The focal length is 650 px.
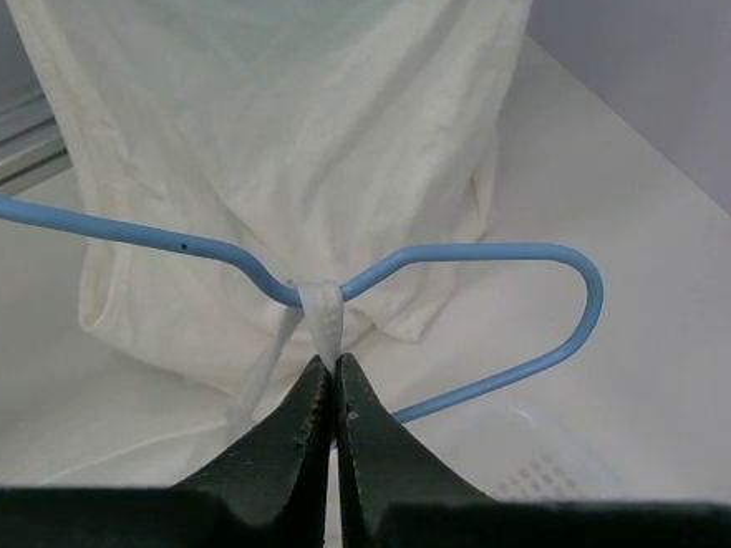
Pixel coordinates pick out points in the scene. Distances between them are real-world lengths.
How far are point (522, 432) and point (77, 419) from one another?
0.31m

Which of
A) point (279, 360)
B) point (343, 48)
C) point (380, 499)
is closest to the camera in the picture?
point (380, 499)

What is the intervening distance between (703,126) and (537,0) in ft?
0.70

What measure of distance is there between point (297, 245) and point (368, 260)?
2.11 inches

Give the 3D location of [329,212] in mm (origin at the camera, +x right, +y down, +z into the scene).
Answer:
(-26, -44, 464)

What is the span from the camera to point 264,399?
1.574ft

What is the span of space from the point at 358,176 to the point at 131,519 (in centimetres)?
43.1

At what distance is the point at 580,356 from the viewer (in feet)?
1.76

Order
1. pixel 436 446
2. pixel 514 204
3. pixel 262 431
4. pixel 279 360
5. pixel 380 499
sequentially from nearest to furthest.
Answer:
pixel 380 499 < pixel 262 431 < pixel 436 446 < pixel 279 360 < pixel 514 204

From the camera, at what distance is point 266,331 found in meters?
0.45

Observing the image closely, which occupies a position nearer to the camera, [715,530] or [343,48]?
[715,530]

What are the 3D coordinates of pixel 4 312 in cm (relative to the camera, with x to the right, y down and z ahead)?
(-27.9, 2.9, 49.0)

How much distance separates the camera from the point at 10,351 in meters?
0.48

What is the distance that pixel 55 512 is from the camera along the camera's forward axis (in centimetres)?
3.3

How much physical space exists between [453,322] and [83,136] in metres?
0.31

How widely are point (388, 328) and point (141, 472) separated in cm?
20.9

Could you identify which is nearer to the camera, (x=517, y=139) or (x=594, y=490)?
(x=594, y=490)

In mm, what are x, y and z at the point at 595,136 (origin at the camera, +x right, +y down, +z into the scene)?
(230, -138, 656)

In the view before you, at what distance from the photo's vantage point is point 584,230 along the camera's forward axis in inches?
23.55

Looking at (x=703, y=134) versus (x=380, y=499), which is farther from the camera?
(x=703, y=134)

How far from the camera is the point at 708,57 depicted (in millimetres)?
566

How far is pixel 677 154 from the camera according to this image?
64.1cm

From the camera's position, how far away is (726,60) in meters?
0.56
